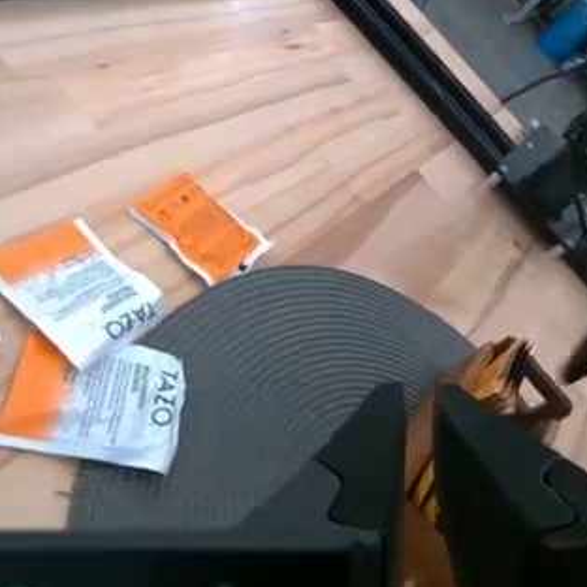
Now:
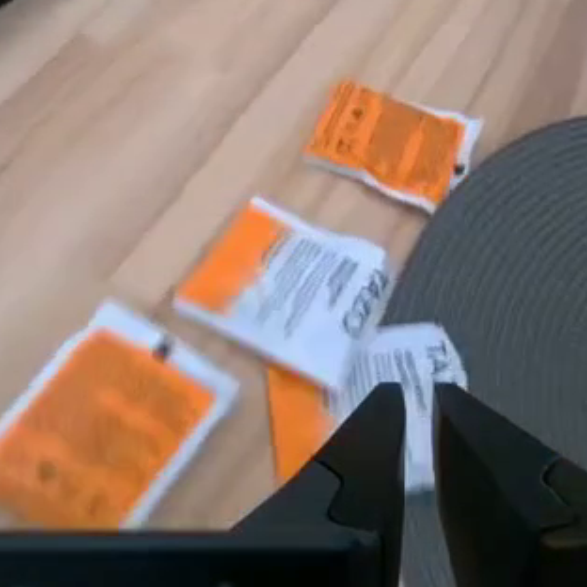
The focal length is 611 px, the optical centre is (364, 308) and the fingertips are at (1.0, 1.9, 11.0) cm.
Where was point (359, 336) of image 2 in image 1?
[114, 341]
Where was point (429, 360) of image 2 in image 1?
[161, 379]
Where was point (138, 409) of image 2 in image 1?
out of view
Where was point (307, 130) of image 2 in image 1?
[142, 193]
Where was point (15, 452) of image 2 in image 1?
out of view
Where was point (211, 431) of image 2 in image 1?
out of view
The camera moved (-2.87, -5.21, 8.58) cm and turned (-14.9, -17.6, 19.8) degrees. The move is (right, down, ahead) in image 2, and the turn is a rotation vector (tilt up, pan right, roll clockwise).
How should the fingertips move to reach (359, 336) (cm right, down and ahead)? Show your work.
Same point in image 1: (114, 341)
Lens distortion: small
Corrected for the turn = (114, 341) rotated by (14.9, 17.6, -19.8) degrees = (308, 233)
Shift in y = 233 - 336 = -103 px
Pixels from centre = 233 - 308 = -75 px
Depth = (focal length × move down - pixels from centre × move ahead) / shift = (611 × (-5.21) - (-75) × 8.58) / (-103) = (-3183.31 - (-643.5)) / (-103) = -2539.81 / (-103) = 24.7 cm
Right of the camera = (x - centre x) × depth / focal length = (359 - 364) × 24.7 / 611 = -0.2 cm
Down from the camera = (y - centre y) × depth / focal length = (336 - 308) × 24.7 / 611 = 1.1 cm
Offset = (right, down, depth) - fingertips = (-0.2, 1.1, 24.7) - (1.0, 1.9, 11.0) = (-1.2, -0.8, 13.7) cm
Is that point where the fingertips would close? no
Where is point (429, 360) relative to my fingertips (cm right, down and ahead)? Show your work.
Same point in image 1: (161, 379)
Lens distortion: small
Corrected for the turn = (161, 379) rotated by (14.9, 17.6, -19.8) degrees = (361, 251)
Shift in y = 251 - 360 = -109 px
Pixels from centre = 251 - 308 = -57 px
Depth = (focal length × move down - pixels from centre × move ahead) / shift = (611 × (-5.21) - (-57) × 8.58) / (-109) = (-3183.31 - (-489.06)) / (-109) = -2694.25 / (-109) = 24.7 cm
Right of the camera = (x - centre x) × depth / focal length = (429 - 364) × 24.7 / 611 = 2.6 cm
Down from the camera = (y - centre y) × depth / focal length = (360 - 308) × 24.7 / 611 = 2.1 cm
Offset = (right, down, depth) - fingertips = (2.6, 2.1, 24.7) - (1.0, 1.9, 11.0) = (1.6, 0.2, 13.7) cm
Is that point where the fingertips would close? no
